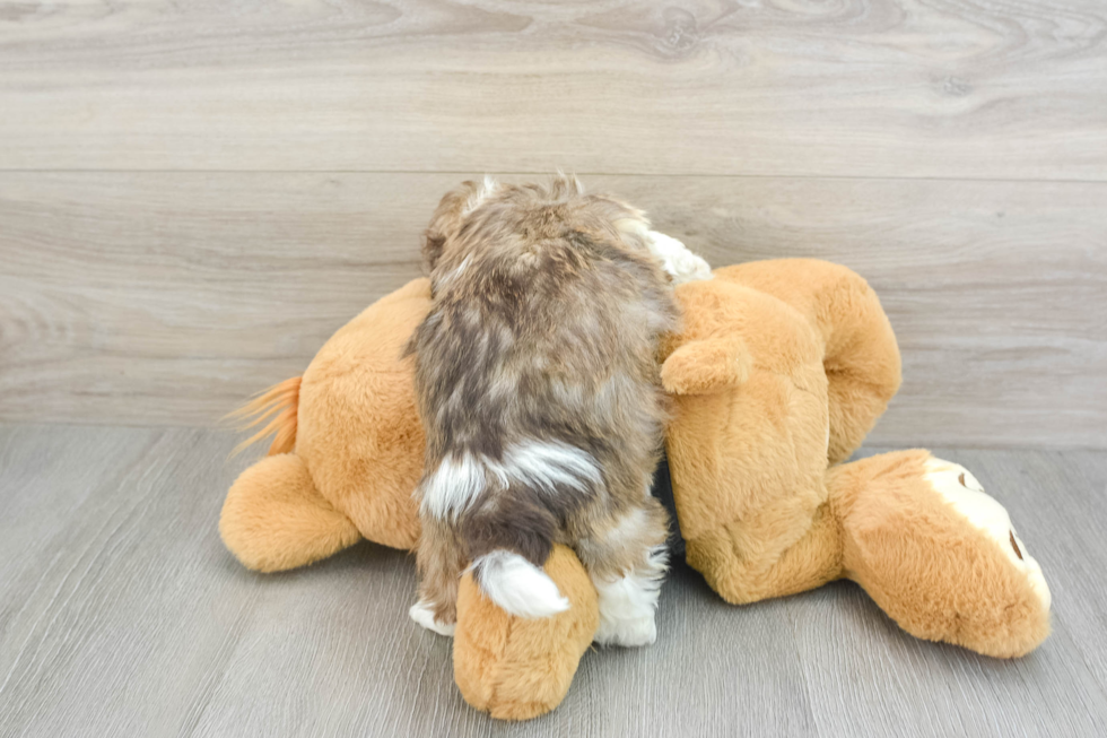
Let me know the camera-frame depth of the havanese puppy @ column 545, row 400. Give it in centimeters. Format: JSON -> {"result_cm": 61.4}
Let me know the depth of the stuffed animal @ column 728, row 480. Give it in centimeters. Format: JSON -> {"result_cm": 66.9}
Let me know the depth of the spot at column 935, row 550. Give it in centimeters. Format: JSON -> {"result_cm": 65.6}
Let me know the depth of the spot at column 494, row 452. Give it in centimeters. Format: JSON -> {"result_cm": 60.9}
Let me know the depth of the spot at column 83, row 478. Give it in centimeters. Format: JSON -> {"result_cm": 89.5}
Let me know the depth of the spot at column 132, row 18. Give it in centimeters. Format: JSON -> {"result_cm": 80.3}
